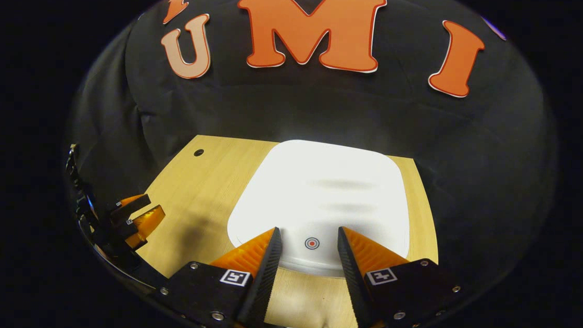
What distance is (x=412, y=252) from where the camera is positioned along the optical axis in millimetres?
308

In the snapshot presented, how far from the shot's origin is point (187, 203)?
1.544ft

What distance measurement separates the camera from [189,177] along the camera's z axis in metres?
0.550

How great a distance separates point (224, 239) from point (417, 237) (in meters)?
0.547

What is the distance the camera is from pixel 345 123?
456 millimetres

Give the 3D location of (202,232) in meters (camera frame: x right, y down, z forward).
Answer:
(-0.262, 0.226, 0.398)

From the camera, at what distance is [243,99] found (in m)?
0.485

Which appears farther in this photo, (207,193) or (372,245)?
(207,193)

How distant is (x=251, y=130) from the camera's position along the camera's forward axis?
608mm

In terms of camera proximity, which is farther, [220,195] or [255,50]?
[220,195]

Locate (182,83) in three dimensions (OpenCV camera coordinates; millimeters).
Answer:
(-435, -346, 476)

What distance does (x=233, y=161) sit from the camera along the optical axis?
1.975 feet

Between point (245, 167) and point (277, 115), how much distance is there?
228 mm

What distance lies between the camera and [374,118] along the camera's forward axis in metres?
0.411

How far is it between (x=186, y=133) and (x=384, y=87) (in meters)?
0.839

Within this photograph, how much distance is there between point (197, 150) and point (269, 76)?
1.618 feet

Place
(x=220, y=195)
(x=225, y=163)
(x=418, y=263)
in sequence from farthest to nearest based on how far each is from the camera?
(x=225, y=163)
(x=220, y=195)
(x=418, y=263)

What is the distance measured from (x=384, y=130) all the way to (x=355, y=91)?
0.173 metres

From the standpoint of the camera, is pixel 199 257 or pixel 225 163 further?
pixel 225 163

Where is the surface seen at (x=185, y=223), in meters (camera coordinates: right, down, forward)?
(-0.337, 0.209, 0.417)

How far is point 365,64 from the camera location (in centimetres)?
28.3

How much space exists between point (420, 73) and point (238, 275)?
0.492 metres

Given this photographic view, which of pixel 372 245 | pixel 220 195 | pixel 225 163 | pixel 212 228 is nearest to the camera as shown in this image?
pixel 372 245
